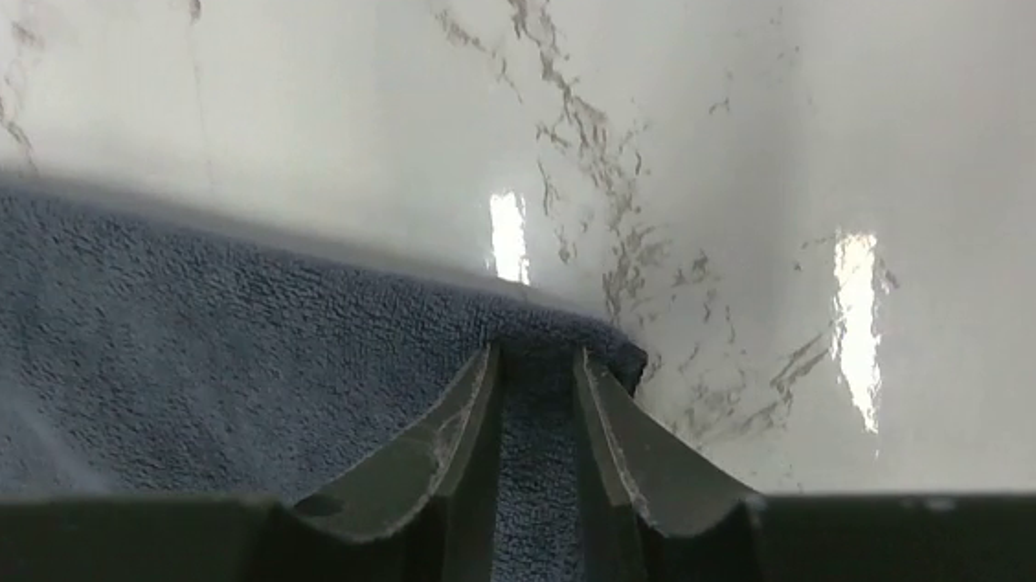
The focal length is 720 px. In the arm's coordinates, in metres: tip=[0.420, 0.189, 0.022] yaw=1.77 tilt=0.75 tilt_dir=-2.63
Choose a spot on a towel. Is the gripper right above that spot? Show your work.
Towel: at (146, 357)
Spot straight below the gripper: (541, 361)
Error right in the picture ≈ -0.105 m
Error up in the picture ≈ -0.006 m
Picture right, in the arm's axes = (cos(yaw), sin(yaw)) = (cos(1.77), sin(1.77)) = (-0.198, 0.980)
Picture up, in the arm's axes = (-sin(yaw), cos(yaw)) = (-0.980, -0.198)
Move = error right * picture right + error up * picture up = -0.105 * (-0.198, 0.980) + (-0.006) * (-0.980, -0.198) = (0.027, -0.102) m
Goal = tip + move = (0.420, 0.189) + (0.027, -0.102) = (0.447, 0.087) m
Distance to move = sqrt(0.027^2 + (-0.102)^2) = 0.106 m
Lined up (within 0.02 m)? 0.106 >= 0.02, so no
